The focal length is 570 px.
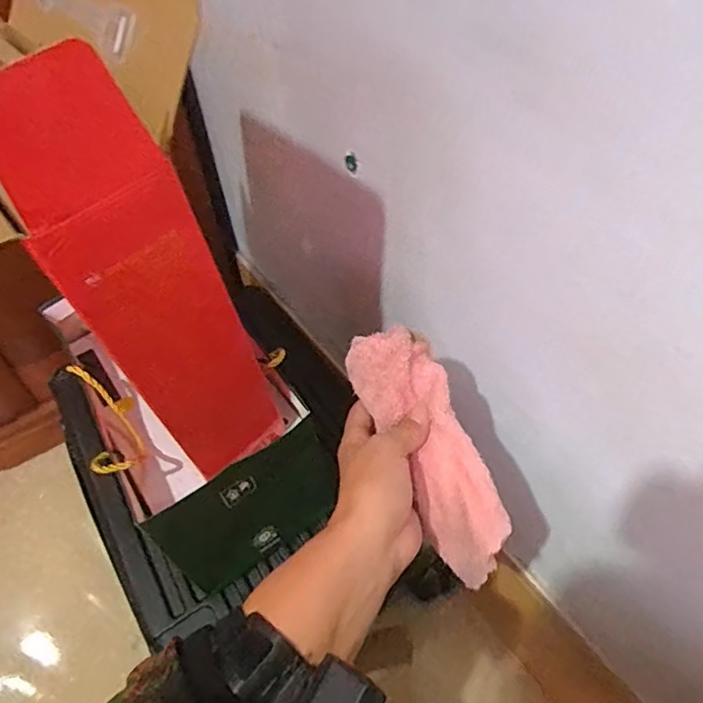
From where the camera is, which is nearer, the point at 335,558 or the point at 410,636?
the point at 335,558

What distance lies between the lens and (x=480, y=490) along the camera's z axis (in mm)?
372

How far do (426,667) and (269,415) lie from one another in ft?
1.43

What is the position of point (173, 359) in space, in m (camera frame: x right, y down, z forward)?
(-0.125, 0.006, 0.400)

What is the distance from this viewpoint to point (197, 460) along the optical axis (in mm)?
491

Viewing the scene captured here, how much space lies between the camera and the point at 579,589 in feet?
1.78

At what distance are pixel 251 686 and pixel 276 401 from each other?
267 millimetres

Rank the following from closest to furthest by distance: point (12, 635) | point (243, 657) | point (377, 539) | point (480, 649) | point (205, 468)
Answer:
point (243, 657) < point (377, 539) < point (205, 468) < point (480, 649) < point (12, 635)

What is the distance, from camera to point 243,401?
0.48m

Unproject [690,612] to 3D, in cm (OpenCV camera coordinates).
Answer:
(24.7, 19.0, 41.3)

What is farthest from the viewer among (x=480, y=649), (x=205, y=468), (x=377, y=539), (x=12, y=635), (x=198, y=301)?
(x=12, y=635)

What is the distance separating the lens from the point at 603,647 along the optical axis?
552 mm

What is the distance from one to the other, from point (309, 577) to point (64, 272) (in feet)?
0.69

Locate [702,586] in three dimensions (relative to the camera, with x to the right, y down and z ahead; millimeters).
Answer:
(242, 162, 390)

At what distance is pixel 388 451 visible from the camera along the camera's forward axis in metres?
0.36

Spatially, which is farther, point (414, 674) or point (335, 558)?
point (414, 674)

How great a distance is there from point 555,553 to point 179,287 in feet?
1.40

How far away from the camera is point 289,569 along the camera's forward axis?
0.33 meters

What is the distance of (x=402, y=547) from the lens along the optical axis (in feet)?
1.14

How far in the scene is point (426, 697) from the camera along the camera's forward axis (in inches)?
27.98

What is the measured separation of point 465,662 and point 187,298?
604 millimetres

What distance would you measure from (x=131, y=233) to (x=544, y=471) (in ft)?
1.24

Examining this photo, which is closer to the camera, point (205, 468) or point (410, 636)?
point (205, 468)
